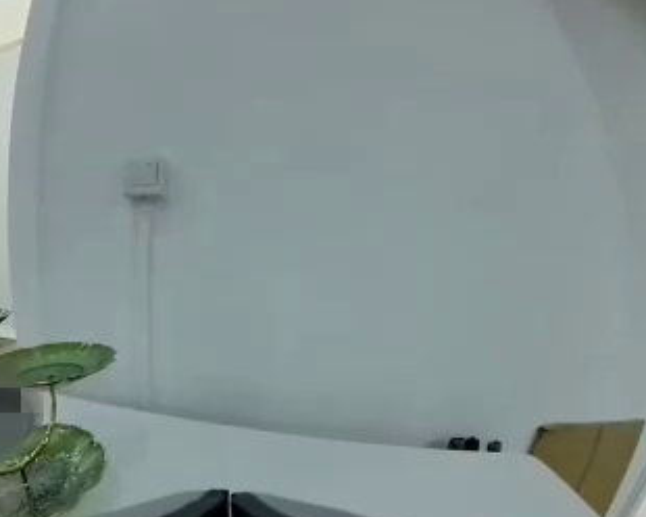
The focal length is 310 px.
Identify whichever of pixel (432,395) and pixel (186,413) lies farther from the camera.
Pixel (432,395).

please estimate depth for pixel (326,217)
66.6 cm.

Is pixel (73,395) at less than 30 cm from the camera? (Y/N)
N.

What's the distance to pixel (253,315) from the camera position?
64.1 cm.

